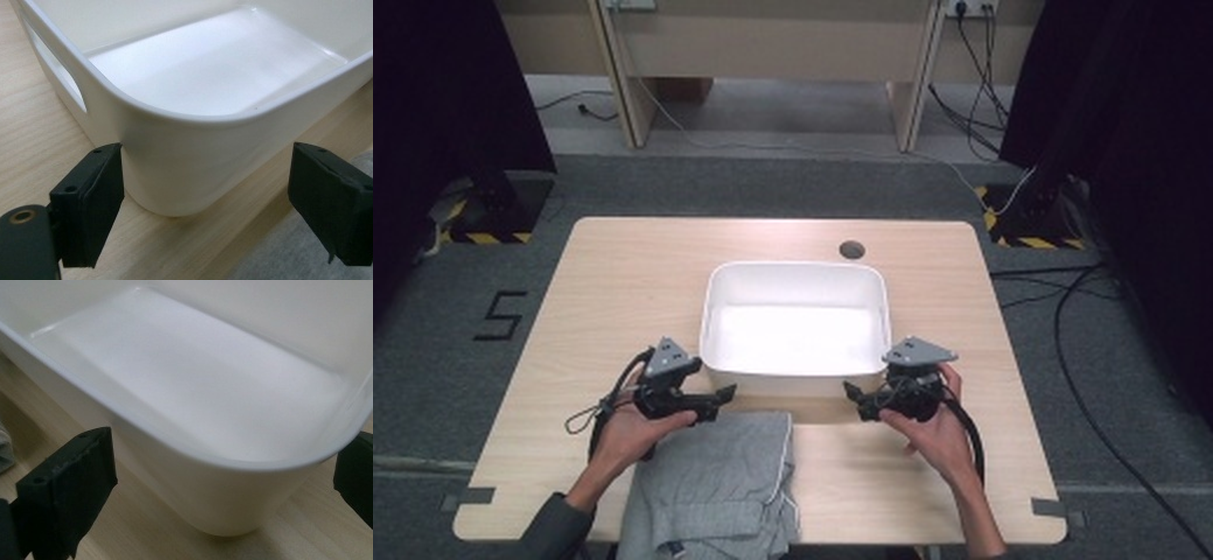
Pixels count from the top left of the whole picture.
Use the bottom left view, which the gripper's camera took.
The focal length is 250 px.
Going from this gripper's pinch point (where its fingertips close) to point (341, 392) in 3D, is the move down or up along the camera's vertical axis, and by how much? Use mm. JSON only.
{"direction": "up", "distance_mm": 28}

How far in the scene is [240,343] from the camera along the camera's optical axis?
234 millimetres

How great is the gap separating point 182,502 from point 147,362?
0.501 ft

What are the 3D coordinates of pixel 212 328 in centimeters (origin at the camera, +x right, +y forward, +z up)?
(2.6, 25.0, 9.1)

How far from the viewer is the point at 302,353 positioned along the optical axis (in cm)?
22.2

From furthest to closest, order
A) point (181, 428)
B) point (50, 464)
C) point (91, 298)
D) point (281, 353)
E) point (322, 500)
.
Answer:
point (91, 298)
point (281, 353)
point (181, 428)
point (322, 500)
point (50, 464)

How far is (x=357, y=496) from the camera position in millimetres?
78

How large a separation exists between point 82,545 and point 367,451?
141 mm

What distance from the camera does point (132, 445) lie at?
3.57 inches

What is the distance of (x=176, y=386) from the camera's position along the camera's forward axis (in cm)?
20.5

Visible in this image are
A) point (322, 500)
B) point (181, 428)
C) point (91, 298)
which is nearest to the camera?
point (322, 500)

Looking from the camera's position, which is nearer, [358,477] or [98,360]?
[358,477]

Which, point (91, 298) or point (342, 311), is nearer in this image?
point (342, 311)

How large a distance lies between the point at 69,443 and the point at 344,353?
0.700 feet

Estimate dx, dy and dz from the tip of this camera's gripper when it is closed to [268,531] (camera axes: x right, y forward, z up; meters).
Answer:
(0.031, 0.027, -0.056)

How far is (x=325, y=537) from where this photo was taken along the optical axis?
135 mm

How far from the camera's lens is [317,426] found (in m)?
0.179

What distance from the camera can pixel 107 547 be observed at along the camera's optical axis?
0.137 meters

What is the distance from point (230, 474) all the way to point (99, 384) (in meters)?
0.173

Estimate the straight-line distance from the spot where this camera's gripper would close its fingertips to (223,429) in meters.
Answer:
0.068

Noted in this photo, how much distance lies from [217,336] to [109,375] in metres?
0.107

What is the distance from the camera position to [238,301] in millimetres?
242

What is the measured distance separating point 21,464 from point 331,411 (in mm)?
220

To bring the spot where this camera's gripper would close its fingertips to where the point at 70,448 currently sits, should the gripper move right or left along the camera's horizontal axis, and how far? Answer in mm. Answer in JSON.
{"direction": "left", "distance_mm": 49}

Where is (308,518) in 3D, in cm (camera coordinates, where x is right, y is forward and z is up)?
(7.0, 14.2, -5.7)

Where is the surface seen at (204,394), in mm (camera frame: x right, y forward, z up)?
(14, 198, 20)

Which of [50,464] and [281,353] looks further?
[281,353]
